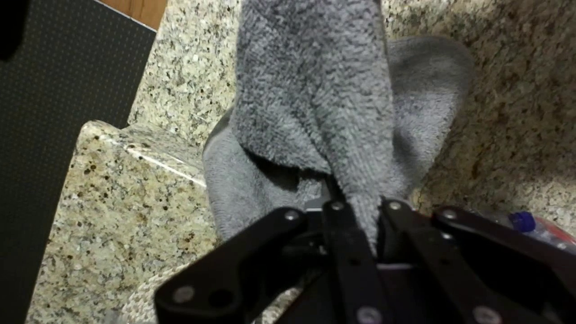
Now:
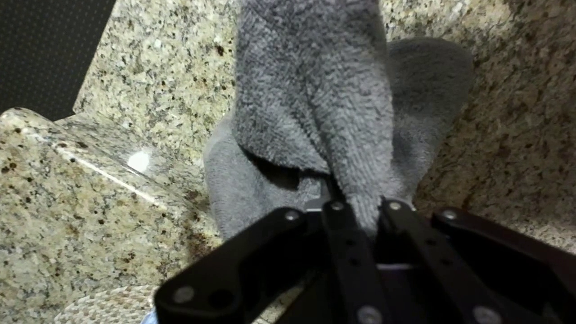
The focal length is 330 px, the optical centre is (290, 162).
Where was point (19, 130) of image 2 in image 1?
[97, 137]
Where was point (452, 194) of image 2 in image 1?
[461, 161]
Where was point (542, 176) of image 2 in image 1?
[541, 137]
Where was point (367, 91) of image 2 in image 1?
moved
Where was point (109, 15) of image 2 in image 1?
[154, 38]
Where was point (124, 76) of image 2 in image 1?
[169, 89]
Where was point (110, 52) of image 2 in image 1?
[157, 69]
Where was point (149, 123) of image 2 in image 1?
[192, 127]
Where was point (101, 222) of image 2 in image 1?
[166, 208]
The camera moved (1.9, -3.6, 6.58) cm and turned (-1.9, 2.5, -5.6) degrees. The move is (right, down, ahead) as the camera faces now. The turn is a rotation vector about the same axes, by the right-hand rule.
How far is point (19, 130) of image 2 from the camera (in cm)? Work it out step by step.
In image 1: (97, 137)
Lens distortion: small
With the camera's turn undone = (97, 137) rotated by (1.9, -2.5, 5.6) degrees = (80, 105)
Shift in x = 80 − 19 = 61 px
Pixels from centre = 80 − 290 = -210 px
Depth = (focal length × move right − pixels from centre × move ahead) / shift = (330 × 1.9 − (-210) × 6.58) / 61 = (627 − (-1381.8)) / 61 = 2008.8 / 61 = 32.9 cm
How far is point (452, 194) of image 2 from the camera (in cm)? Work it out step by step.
In image 1: (461, 161)
Lens distortion: small
With the camera's turn undone = (461, 161) rotated by (1.9, -2.5, 5.6) degrees = (443, 166)
Shift in y = 166 − 194 = -28 px
Pixels from centre = 166 − 162 = 4 px
Depth = (focal length × move down − pixels from centre × move ahead) / shift = (330 × (-3.6) − 4 × 6.58) / (-28) = (-1188 − 26.32) / (-28) = -1214.32 / (-28) = 43.4 cm
